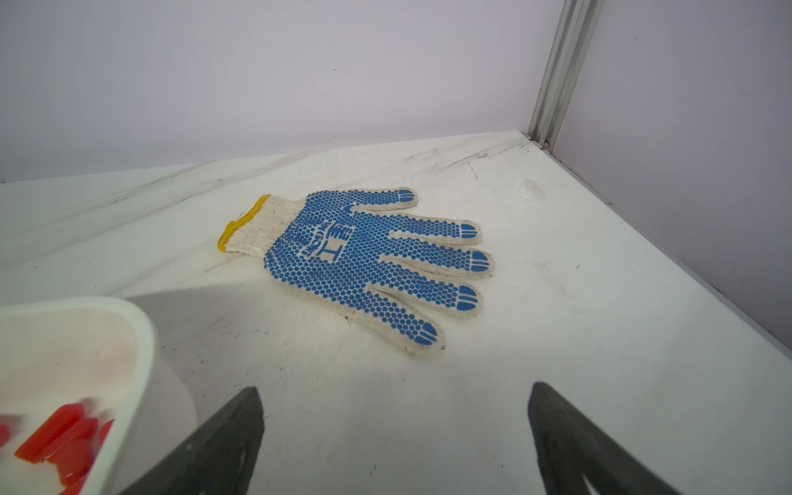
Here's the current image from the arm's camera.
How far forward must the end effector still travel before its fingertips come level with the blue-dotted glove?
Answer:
0.130 metres
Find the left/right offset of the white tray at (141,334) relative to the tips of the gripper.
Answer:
0.100 metres left
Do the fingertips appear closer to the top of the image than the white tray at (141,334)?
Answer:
no
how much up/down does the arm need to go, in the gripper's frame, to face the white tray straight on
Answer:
0.008 metres up
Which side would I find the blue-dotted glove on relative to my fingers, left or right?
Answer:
left
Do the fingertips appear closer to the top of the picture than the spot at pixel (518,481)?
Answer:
yes
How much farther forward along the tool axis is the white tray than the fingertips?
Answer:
0.019 metres
